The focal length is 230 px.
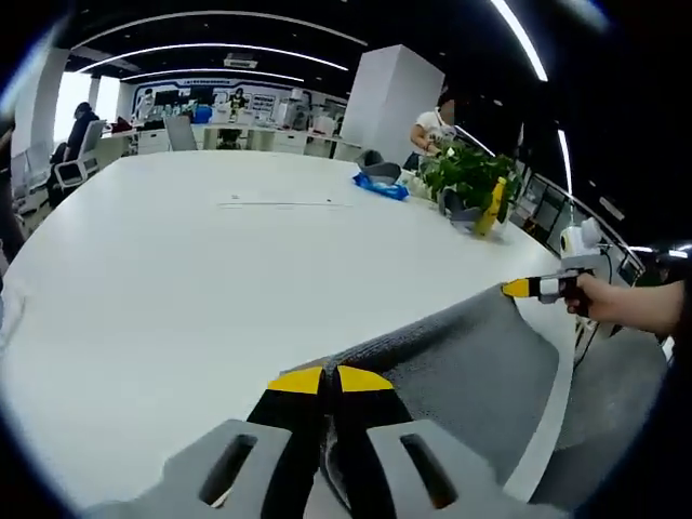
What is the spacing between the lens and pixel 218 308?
0.182 metres

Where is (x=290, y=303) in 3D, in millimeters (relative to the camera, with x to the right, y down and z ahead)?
(-45, 39, 213)

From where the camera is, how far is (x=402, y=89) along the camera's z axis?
100.67 inches

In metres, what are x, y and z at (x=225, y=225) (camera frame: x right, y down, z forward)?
(-0.163, -0.053, 0.301)

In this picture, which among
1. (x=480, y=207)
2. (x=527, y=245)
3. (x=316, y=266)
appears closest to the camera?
(x=316, y=266)

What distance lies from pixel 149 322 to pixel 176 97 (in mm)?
6091

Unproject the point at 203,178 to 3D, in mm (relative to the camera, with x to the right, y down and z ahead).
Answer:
(-313, -195, 445)

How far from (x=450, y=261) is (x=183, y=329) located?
0.422m

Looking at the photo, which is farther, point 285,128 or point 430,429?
point 285,128

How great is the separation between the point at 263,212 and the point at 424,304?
28.5 centimetres

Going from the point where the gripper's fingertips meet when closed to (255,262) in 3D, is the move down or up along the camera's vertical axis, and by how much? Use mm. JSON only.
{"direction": "up", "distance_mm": 50}

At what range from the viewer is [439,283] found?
1.024ft

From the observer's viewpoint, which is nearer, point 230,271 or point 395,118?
point 230,271

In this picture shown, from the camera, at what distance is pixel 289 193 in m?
0.476

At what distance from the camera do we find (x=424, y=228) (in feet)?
1.669

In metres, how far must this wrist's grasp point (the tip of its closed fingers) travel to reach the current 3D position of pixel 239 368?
0.076

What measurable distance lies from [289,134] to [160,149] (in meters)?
1.491

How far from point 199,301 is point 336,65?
575.9 centimetres

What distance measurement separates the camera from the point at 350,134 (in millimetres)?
3306

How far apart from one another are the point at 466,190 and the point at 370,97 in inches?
126.21

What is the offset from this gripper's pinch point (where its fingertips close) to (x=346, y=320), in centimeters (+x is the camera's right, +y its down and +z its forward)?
(1.1, 0.4, 8.6)

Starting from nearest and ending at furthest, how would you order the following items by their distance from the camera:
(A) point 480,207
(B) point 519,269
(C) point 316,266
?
(C) point 316,266, (B) point 519,269, (A) point 480,207

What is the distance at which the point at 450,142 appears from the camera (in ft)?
2.475

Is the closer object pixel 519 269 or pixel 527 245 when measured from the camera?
pixel 519 269

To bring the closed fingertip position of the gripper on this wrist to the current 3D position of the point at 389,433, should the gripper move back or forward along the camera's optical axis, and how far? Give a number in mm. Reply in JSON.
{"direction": "back", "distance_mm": 71}

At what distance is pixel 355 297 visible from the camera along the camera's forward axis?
0.242 m

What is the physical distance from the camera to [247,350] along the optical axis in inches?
6.21
